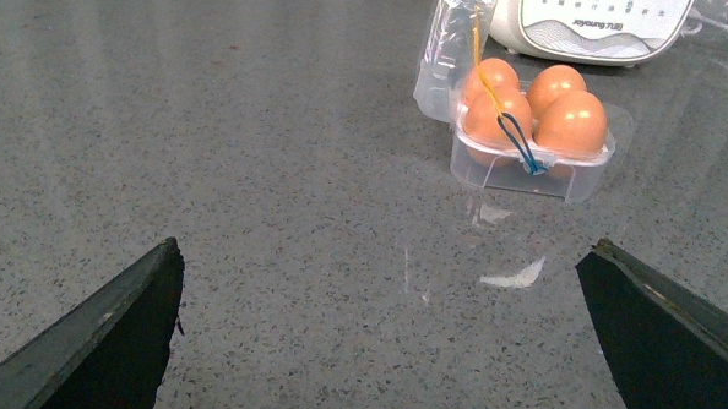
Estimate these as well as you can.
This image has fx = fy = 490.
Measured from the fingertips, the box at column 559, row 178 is 0.245 m away.
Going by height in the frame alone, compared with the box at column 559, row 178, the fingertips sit lower.
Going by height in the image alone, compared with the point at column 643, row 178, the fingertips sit lower.
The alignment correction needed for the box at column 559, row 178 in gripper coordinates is 0.132 m right and 0.098 m down.
